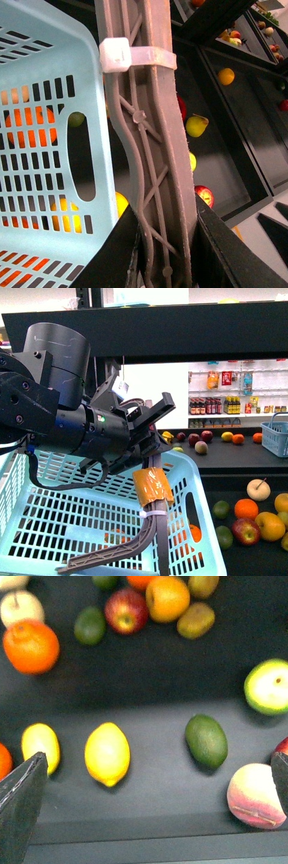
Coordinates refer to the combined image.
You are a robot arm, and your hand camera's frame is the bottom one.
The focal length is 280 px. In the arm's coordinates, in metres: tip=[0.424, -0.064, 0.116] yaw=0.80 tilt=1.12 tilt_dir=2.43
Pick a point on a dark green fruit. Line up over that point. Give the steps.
Dark green fruit: at (206, 738)
Spot straight below the gripper: (167, 853)
Gap right in the image ≈ 0.064 m
Gap up in the image ≈ 0.140 m
Image right, in the arm's axes = (cos(yaw), sin(yaw)) = (cos(0.80), sin(0.80)) = (0.697, 0.717)
Image up, in the arm's axes = (-sin(yaw), cos(yaw)) = (-0.717, 0.697)
Move = gap right × image right + gap up × image up = 0.064 × (0.697, 0.717) + 0.140 × (-0.717, 0.697) = (-0.056, 0.143) m
New position = tip + move = (0.424, -0.064) + (-0.056, 0.143) = (0.368, 0.079) m
Length of the move = √((-0.056)² + 0.143²) = 0.154 m
Lined up before moving (within 0.02 m)? 0.154 ≥ 0.02, so no
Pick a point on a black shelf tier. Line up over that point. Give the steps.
Black shelf tier: at (156, 691)
Spot straight below the gripper: (167, 853)
Gap right in the image ≈ -0.005 m
Gap up in the image ≈ 0.250 m
Image right, in the arm's axes = (cos(yaw), sin(yaw)) = (cos(0.80), sin(0.80)) = (0.697, 0.717)
Image up, in the arm's axes = (-sin(yaw), cos(yaw)) = (-0.717, 0.697)
Move = gap right × image right + gap up × image up = -0.005 × (0.697, 0.717) + 0.250 × (-0.717, 0.697) = (-0.183, 0.171) m
New position = tip + move = (0.424, -0.064) + (-0.183, 0.171) = (0.241, 0.107) m
Length of the move = √((-0.183)² + 0.171²) = 0.250 m
Lined up before moving (within 0.02 m)? 0.250 ≥ 0.02, so no
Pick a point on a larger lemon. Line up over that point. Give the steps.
Larger lemon: at (107, 753)
Spot straight below the gripper: (167, 853)
Gap right in the image ≈ -0.076 m
Gap up in the image ≈ 0.119 m
Image right, in the arm's axes = (cos(yaw), sin(yaw)) = (cos(0.80), sin(0.80)) = (0.697, 0.717)
Image up, in the arm's axes = (-sin(yaw), cos(yaw)) = (-0.717, 0.697)
Move = gap right × image right + gap up × image up = -0.076 × (0.697, 0.717) + 0.119 × (-0.717, 0.697) = (-0.138, 0.028) m
New position = tip + move = (0.424, -0.064) + (-0.138, 0.028) = (0.286, -0.036) m
Length of the move = √((-0.138)² + 0.028²) = 0.141 m
Lined up before moving (within 0.02 m)? 0.141 ≥ 0.02, so no
